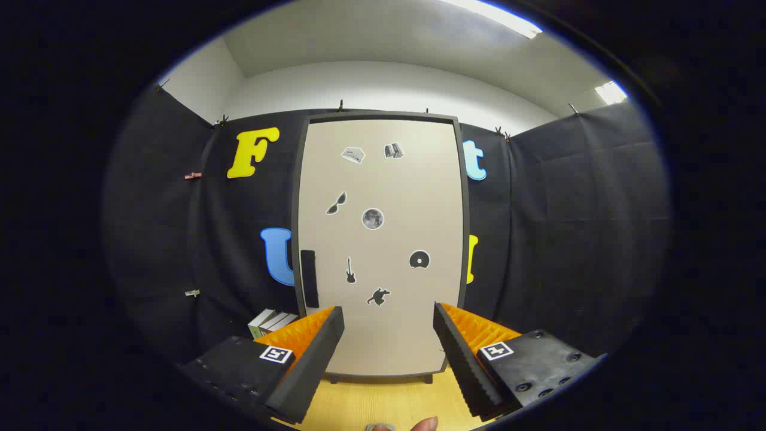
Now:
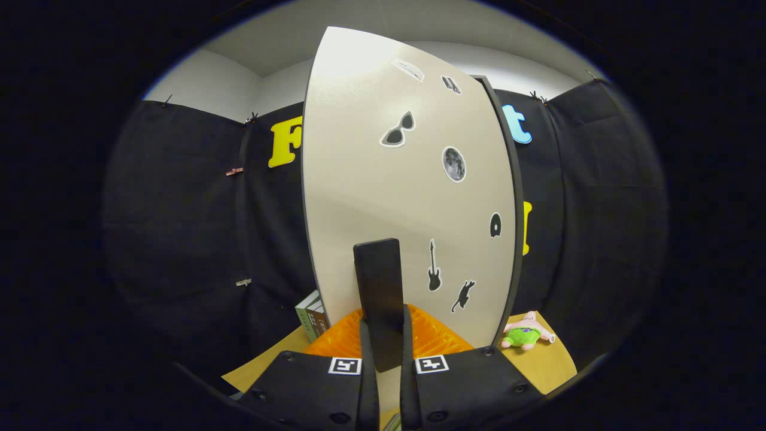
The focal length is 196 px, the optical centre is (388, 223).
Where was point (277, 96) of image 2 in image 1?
[252, 102]
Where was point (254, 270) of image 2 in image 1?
[202, 282]
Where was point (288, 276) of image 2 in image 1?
[237, 291]
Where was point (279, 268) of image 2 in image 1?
[226, 280]
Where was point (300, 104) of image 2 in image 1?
[270, 116]
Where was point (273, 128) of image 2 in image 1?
[239, 136]
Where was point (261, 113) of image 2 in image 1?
[231, 117]
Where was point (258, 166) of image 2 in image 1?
[216, 173]
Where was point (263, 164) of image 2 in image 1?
[222, 173]
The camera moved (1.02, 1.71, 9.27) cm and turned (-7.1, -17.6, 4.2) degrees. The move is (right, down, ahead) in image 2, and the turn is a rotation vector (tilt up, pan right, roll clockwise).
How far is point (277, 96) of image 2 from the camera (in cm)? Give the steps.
In image 1: (252, 102)
Lens distortion: too large to triangulate
Depth by eye ≈ 91.3 cm
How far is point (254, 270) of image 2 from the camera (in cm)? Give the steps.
In image 1: (202, 282)
Lens distortion: too large to triangulate
Depth by eye ≈ 89.3 cm
